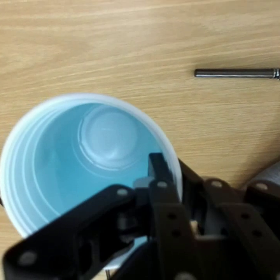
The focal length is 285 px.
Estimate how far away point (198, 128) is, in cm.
35.5
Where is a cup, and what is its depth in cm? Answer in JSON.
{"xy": [87, 167], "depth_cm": 22.0}
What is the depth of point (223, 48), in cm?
32.2
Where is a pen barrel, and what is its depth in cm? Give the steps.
Position in the image: (233, 72)
Endpoints: (194, 73), (275, 73)
Size in pixels = 275 − 194 = 81 px
True size ≈ 8.8 cm
Distance from the camera = focal length × true size / size in pixels = 285 × 8.8 / 81 = 31.0 cm
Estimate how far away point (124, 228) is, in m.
0.122
